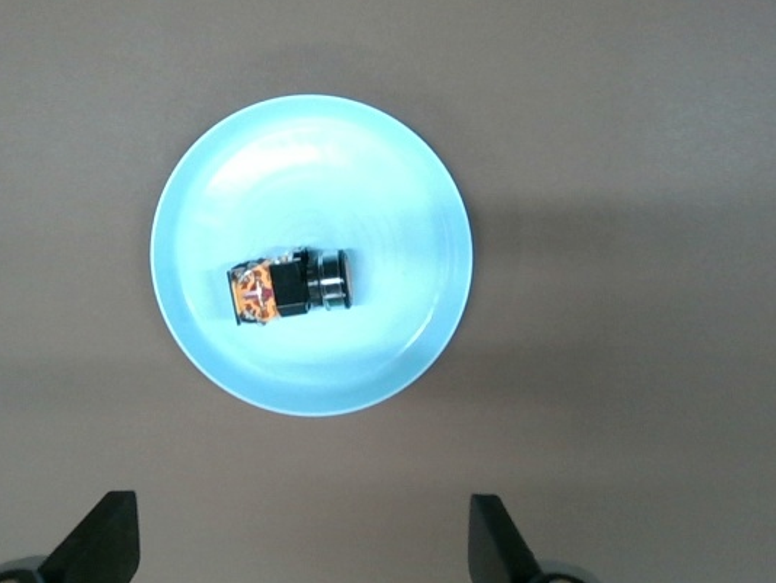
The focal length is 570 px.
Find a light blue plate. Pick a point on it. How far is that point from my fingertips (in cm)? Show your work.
Where the fingertips would meet: pixel (303, 524), depth ≈ 16.4 cm
Light blue plate: pixel (323, 173), depth ≈ 32.4 cm
Forward = object depth - fingertip depth = 32.4 - 16.4 = 16.0 cm
Right of the fingertips ≈ 0.1 cm
Down from the fingertips ≈ -14.1 cm
Total distance = √(forward² + right² + down²) = √(16.0² + 0.1² + (-14.1)²) = 21.3 cm
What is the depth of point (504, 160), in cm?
32.5
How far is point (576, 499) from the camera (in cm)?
37.0
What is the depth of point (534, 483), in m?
0.369
